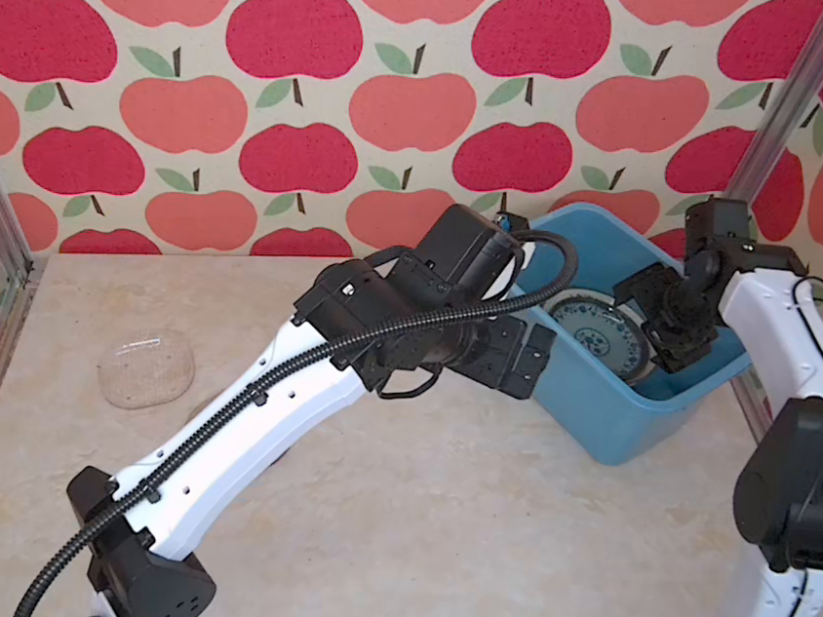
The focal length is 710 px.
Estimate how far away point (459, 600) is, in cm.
87.3
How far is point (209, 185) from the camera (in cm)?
115.3
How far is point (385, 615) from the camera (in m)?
0.860
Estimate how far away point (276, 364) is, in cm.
47.3
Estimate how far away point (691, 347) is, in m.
0.853
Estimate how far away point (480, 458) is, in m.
1.000
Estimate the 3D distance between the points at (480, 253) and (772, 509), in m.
0.296
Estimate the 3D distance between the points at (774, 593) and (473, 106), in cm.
74.6
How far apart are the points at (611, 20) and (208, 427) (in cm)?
82.3
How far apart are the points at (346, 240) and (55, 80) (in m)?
0.521
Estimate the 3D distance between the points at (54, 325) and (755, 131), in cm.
113.1
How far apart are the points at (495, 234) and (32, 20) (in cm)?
75.2
